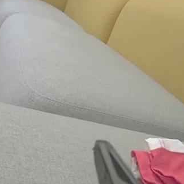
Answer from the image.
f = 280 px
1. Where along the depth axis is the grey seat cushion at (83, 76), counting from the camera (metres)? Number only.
0.713
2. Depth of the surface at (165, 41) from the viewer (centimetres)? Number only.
121.1
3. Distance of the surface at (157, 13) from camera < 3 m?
yes
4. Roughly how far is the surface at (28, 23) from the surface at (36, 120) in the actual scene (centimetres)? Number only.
92.4
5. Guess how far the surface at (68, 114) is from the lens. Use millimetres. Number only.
595
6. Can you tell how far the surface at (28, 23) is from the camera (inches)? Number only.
47.4
